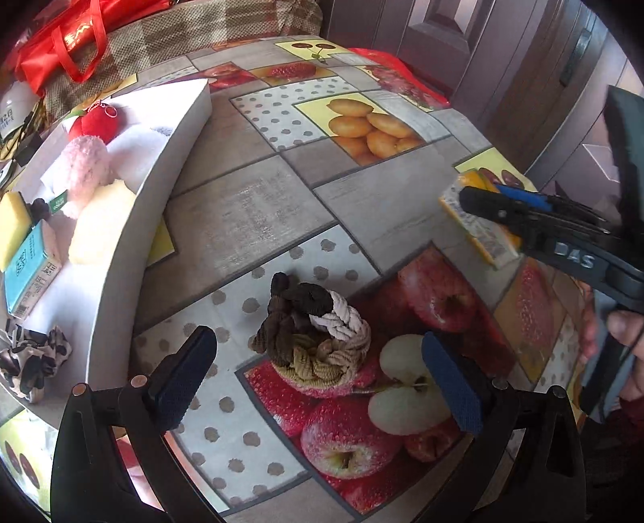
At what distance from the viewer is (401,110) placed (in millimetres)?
254

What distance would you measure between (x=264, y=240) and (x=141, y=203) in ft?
0.27

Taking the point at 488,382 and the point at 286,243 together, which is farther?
the point at 286,243

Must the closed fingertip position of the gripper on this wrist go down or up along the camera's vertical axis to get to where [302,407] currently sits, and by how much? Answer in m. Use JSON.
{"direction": "down", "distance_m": 0.041}

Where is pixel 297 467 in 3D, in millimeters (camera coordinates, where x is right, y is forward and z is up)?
(-11, 99, -109)

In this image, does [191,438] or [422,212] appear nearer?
[191,438]

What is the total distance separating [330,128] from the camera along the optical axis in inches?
8.63

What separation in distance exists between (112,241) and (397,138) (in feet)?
0.86

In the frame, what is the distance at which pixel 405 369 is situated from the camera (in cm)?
12.9

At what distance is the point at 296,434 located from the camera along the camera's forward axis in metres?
0.11

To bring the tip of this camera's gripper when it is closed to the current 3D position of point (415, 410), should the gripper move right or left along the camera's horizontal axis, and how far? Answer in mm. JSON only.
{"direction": "right", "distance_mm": 57}

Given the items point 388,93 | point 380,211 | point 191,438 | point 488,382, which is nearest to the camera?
point 488,382

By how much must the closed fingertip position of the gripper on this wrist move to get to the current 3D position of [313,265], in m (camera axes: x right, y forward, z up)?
(-0.003, 0.022, 0.033)

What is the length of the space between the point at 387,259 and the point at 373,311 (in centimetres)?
3.8

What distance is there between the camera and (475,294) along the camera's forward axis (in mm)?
156

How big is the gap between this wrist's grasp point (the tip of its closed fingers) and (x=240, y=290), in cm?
5.0

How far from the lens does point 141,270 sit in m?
0.13

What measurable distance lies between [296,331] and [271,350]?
0.052ft

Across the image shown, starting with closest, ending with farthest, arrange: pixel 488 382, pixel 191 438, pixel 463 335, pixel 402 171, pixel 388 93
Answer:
pixel 488 382 → pixel 191 438 → pixel 463 335 → pixel 402 171 → pixel 388 93

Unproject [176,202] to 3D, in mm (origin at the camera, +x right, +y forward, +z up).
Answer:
(-105, 160, 45)

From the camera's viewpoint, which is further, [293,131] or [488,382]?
[293,131]

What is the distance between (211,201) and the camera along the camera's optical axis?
0.16 meters

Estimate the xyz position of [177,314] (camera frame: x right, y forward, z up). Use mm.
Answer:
(-83, 127, -30)

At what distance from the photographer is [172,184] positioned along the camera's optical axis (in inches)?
6.25

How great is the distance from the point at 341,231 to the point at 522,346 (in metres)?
0.18

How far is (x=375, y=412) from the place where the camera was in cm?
11.7

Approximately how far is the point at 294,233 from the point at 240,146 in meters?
0.10
